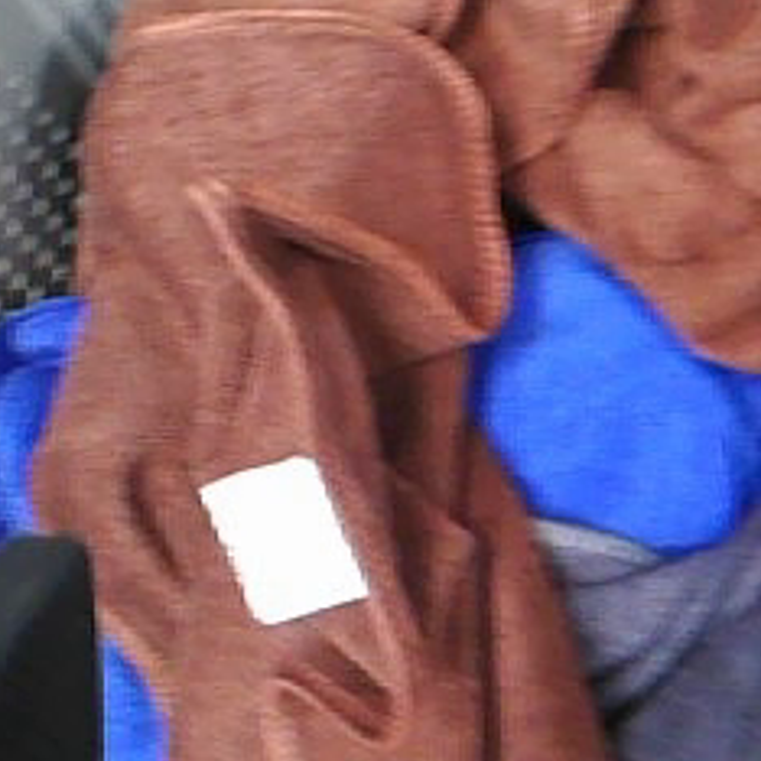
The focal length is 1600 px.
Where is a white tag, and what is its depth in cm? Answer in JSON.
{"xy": [284, 541], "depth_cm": 28.3}
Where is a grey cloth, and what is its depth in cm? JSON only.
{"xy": [723, 652], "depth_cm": 33.7}
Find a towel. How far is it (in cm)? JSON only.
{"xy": [284, 333], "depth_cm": 26.6}
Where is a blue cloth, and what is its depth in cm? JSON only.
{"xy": [626, 398], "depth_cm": 36.6}
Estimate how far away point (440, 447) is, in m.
0.332
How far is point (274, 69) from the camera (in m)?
0.381
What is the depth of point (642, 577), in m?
0.348
